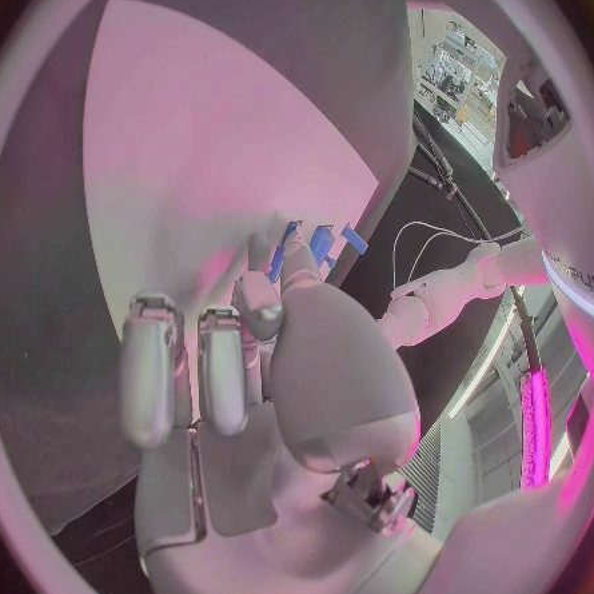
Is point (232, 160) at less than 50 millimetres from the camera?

no

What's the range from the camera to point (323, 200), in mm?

170 millimetres

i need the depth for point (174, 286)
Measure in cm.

8.7 centimetres

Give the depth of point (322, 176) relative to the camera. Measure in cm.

14.3 centimetres

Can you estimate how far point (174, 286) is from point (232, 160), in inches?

2.5 inches

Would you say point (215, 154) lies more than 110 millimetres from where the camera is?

no

